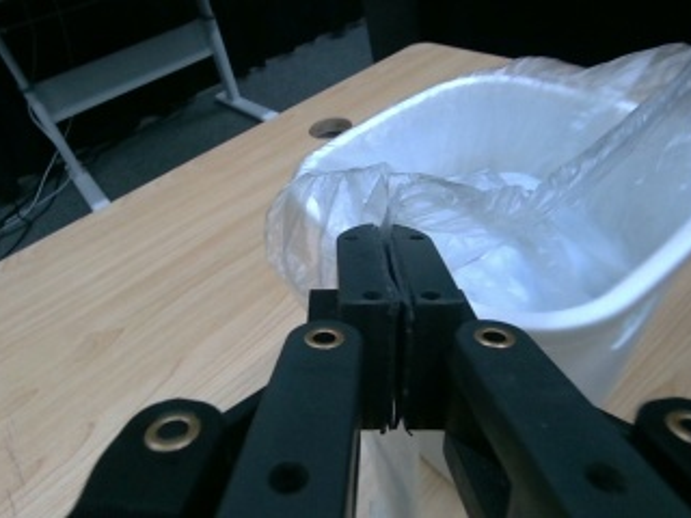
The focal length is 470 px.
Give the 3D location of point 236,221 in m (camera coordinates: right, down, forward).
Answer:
(-0.100, -0.035, 0.433)

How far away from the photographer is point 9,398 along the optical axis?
0.321m

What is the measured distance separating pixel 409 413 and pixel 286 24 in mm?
2685

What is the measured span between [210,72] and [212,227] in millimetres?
2155

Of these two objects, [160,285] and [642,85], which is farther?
[160,285]

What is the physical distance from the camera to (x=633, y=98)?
0.178m

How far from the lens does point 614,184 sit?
0.558ft

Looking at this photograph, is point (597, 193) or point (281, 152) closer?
point (597, 193)

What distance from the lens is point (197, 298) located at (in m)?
0.366

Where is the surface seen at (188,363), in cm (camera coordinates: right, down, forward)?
(-10.7, 7.2, 32.0)

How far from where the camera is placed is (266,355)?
1.034 feet

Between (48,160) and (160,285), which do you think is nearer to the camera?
(160,285)

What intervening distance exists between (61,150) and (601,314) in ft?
6.903

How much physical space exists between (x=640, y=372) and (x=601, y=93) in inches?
6.63

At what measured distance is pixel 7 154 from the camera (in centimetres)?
186.8

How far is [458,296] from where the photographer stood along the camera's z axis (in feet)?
0.269

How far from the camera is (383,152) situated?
0.207 meters

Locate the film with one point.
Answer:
(448, 203)
